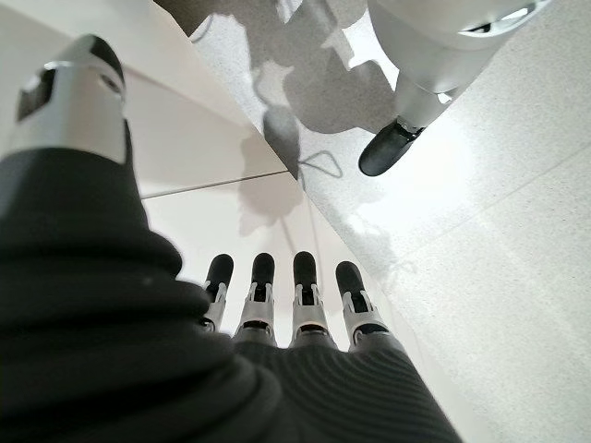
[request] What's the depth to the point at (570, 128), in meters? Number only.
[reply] 0.529
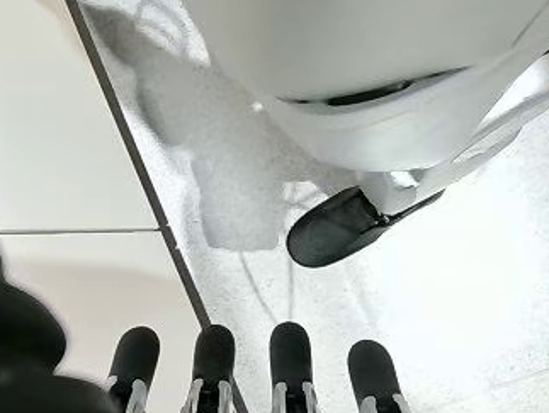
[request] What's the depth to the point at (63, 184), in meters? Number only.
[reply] 0.403
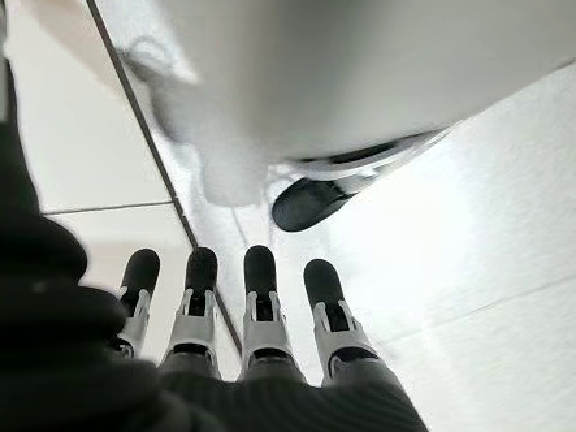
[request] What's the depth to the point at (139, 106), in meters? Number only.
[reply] 0.613
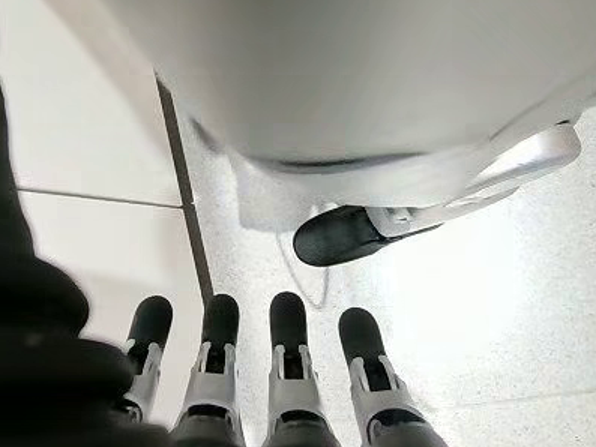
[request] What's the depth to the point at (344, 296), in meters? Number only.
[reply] 0.598
